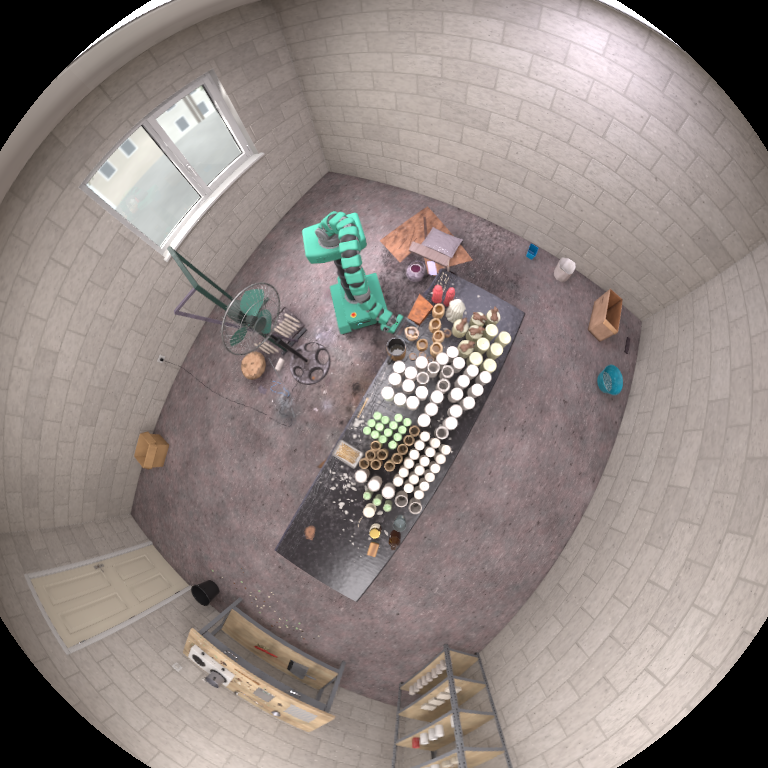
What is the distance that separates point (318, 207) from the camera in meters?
2.809

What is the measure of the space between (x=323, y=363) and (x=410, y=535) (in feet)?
5.665

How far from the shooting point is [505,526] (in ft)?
6.621

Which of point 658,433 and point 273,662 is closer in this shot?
point 658,433

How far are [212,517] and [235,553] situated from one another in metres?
0.459

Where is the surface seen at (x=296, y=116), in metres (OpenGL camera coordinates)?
(-0.985, 3.013, -1.863)

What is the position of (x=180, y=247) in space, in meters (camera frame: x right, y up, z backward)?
(-1.954, 1.311, -1.848)

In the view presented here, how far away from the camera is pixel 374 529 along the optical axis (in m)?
1.302

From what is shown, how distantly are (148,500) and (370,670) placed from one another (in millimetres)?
3425

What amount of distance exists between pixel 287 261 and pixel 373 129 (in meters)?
1.805

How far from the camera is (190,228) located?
5.844 feet

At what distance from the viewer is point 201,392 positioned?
251.4 centimetres

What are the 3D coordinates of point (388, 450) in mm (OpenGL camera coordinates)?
(25, -366, -1462)

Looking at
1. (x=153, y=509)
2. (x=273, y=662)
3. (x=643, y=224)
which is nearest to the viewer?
(x=643, y=224)

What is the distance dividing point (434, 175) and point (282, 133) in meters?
1.784

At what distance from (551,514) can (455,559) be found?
98.7 centimetres

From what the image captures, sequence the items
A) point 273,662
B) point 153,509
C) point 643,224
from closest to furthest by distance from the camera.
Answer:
point 643,224 < point 273,662 < point 153,509

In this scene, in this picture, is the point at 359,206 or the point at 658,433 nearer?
the point at 658,433

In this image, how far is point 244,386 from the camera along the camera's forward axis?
247.0 centimetres

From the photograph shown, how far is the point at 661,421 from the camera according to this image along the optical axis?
4.738ft

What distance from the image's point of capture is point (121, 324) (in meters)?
1.619

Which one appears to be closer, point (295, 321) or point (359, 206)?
point (295, 321)

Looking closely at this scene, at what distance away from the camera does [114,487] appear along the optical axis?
2.014 meters
